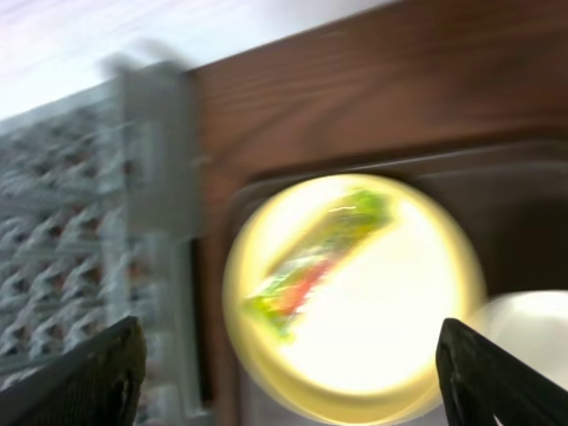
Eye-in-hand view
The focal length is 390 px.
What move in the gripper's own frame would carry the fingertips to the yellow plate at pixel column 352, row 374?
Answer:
Right by 0.050 meters, down by 0.167 meters and forward by 0.146 meters.
